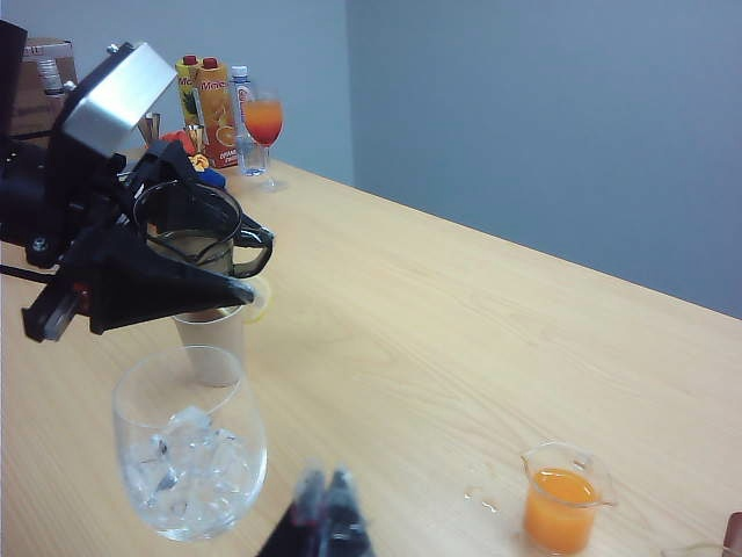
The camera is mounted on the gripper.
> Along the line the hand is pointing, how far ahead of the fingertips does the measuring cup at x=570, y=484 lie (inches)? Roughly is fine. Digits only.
8
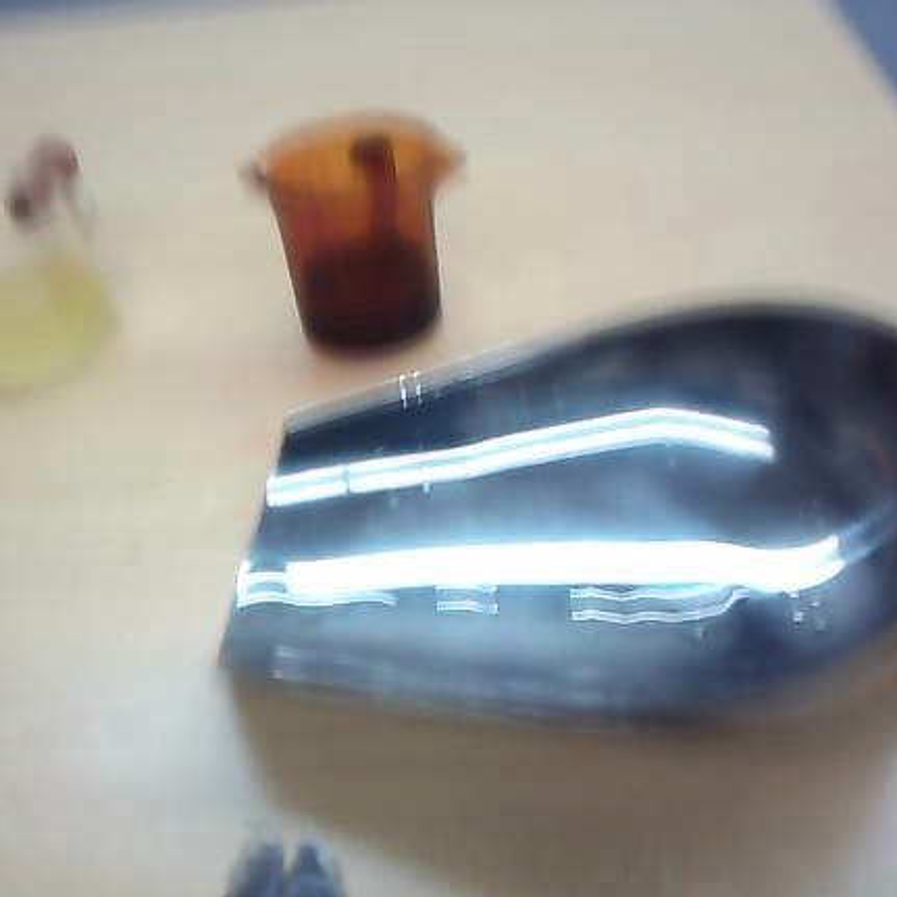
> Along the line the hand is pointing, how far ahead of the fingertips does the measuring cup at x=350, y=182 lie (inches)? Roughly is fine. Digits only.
10
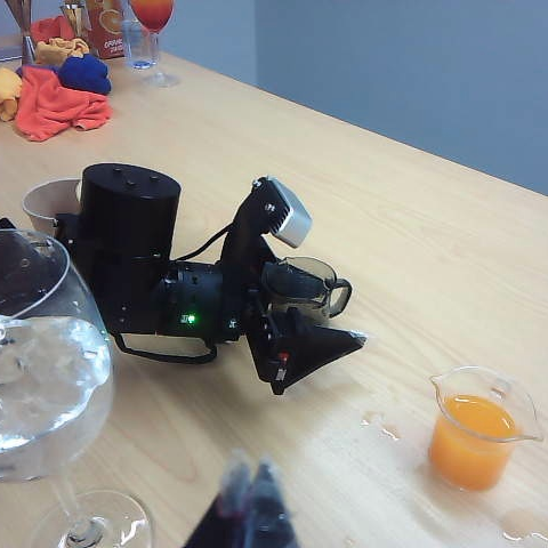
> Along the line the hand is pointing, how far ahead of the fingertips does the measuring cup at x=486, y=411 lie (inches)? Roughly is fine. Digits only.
7
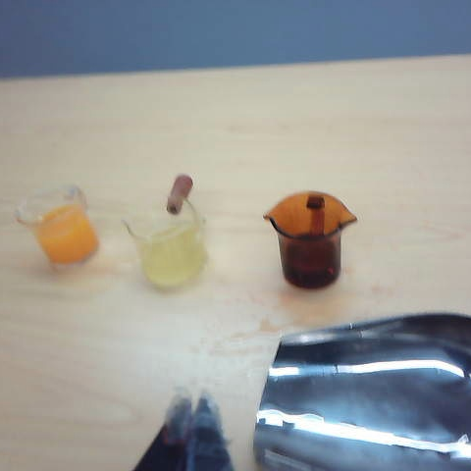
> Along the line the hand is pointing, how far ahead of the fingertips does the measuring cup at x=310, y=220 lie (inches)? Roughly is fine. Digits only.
10
